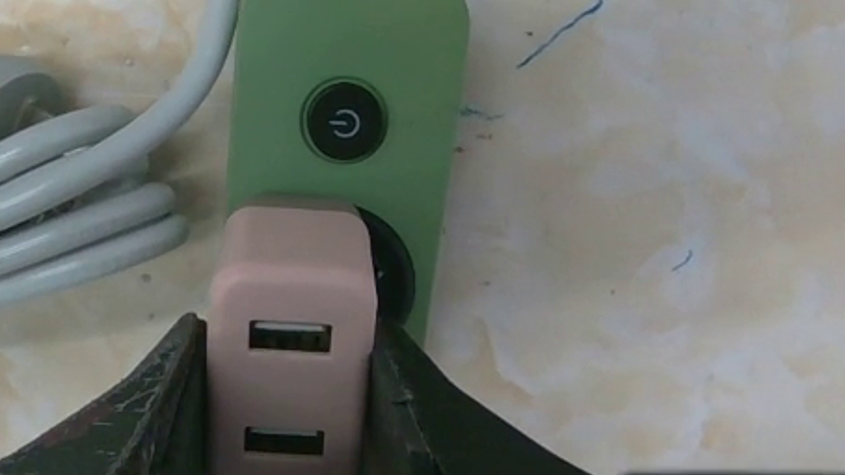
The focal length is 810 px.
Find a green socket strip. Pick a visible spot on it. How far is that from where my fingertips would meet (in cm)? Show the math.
Where the fingertips would meet: at (295, 336), depth: about 14.9 cm
Green socket strip: at (352, 47), depth: about 15.7 cm
Forward = object depth - fingertip depth = 15.7 - 14.9 = 0.8 cm
Right of the fingertips: about 1.1 cm
Down from the fingertips: about -5.5 cm
Distance = sqrt(forward^2 + right^2 + down^2) = sqrt(0.8^2 + 1.1^2 + (-5.5)^2) = 5.7 cm
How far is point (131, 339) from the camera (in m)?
0.205
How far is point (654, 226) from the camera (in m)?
0.199
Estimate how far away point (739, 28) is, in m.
0.186
